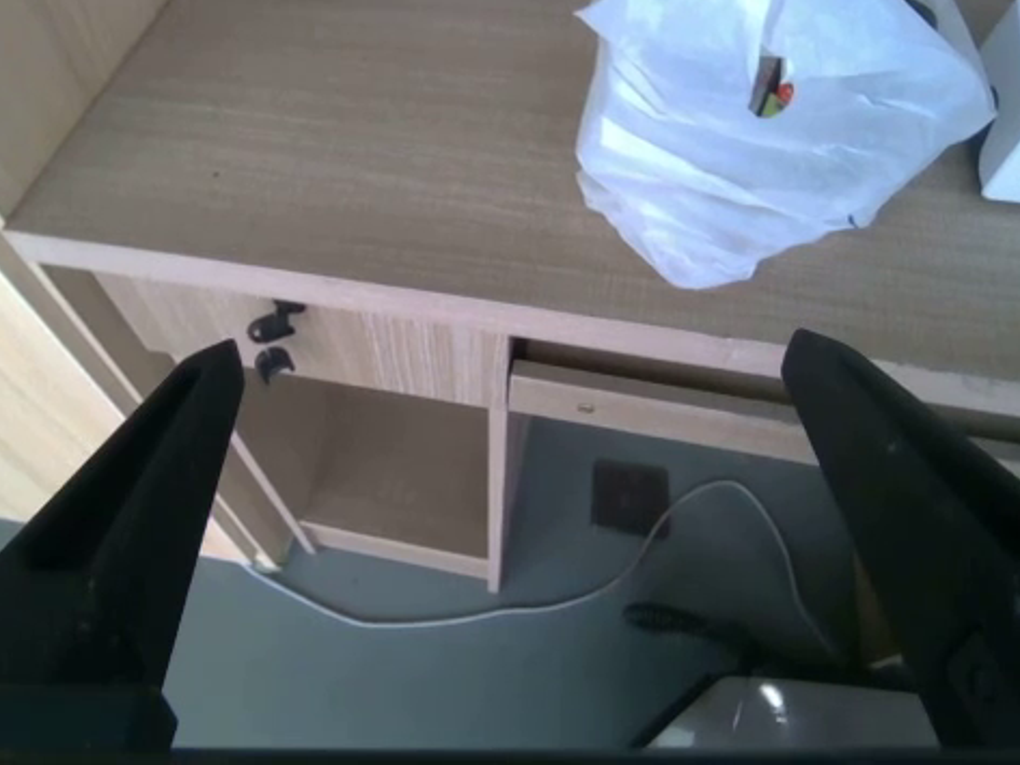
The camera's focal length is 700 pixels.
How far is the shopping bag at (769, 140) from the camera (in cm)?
31.4
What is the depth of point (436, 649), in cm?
88.7
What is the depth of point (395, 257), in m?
0.373
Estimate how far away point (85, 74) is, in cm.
44.5
